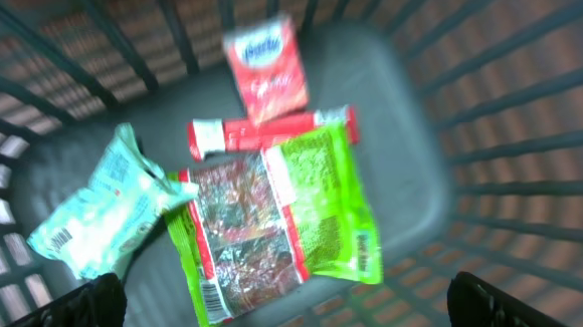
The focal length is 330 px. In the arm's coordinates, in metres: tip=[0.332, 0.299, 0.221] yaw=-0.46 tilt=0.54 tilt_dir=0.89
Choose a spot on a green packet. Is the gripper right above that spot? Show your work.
Green packet: pixel (274, 228)
Going straight down, the gripper lands at: (259, 231)
Offset right in the picture ≈ 0.013 m
Offset up in the picture ≈ 0.003 m
Picture right, in the arm's axes = (cos(yaw), sin(yaw)) = (cos(-0.46), sin(-0.46)) = (0.896, -0.444)
Picture up, in the arm's axes = (-sin(yaw), cos(yaw)) = (0.444, 0.896)
Move = offset right × picture right + offset up × picture up = 0.013 × (0.896, -0.444) + 0.003 × (0.444, 0.896) = (0.013, -0.003) m
New position = tip + move = (0.332, 0.299) + (0.013, -0.003) = (0.345, 0.296) m
Distance to move = √(0.013² + (-0.003)²) = 0.013 m
Lined up (within 0.02 m)? 0.013 < 0.02, so yes
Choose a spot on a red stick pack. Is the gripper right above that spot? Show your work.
Red stick pack: pixel (214, 134)
Going straight down, the gripper lands at: (259, 231)
Offset right in the picture ≈ -0.039 m
Offset up in the picture ≈ 0.080 m
Picture right, in the arm's axes = (cos(yaw), sin(yaw)) = (cos(-0.46), sin(-0.46)) = (0.896, -0.444)
Picture up, in the arm's axes = (-sin(yaw), cos(yaw)) = (0.444, 0.896)
Move = offset right × picture right + offset up × picture up = -0.039 × (0.896, -0.444) + 0.080 × (0.444, 0.896) = (0.001, 0.089) m
New position = tip + move = (0.332, 0.299) + (0.001, 0.089) = (0.333, 0.388) m
Distance to move = √(0.001² + 0.089²) = 0.089 m
Lined up (within 0.02 m)? 0.089 ≥ 0.02, so no
